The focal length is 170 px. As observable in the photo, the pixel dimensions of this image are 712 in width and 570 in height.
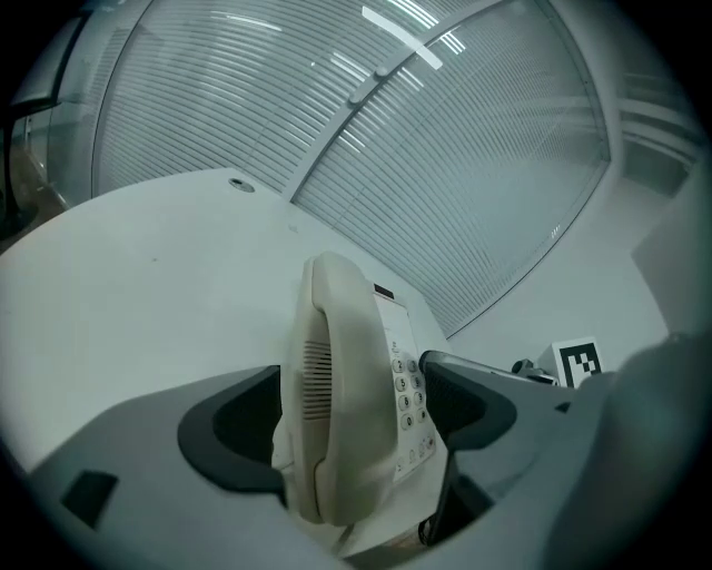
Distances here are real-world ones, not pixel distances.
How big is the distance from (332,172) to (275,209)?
207 mm

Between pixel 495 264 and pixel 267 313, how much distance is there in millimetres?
907

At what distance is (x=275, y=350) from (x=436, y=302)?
0.770 metres

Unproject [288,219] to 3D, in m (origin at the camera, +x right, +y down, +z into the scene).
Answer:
(-0.163, -0.154, 0.371)

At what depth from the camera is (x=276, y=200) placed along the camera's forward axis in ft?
1.297

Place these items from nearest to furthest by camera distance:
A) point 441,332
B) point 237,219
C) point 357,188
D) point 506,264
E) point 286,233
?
1. point 237,219
2. point 286,233
3. point 357,188
4. point 441,332
5. point 506,264

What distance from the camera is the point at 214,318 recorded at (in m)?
0.127

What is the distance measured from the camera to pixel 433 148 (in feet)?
1.313

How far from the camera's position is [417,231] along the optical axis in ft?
1.829

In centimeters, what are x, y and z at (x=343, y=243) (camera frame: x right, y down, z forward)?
(-4.1, -12.4, 49.7)

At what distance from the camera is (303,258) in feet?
0.994

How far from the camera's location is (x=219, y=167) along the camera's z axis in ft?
1.176

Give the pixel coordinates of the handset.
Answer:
(330, 390)

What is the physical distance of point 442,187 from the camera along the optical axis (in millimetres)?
472

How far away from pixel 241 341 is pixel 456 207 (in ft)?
2.211

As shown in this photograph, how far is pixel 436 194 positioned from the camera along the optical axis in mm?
485

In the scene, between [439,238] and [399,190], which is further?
[439,238]

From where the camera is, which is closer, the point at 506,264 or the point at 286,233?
the point at 286,233
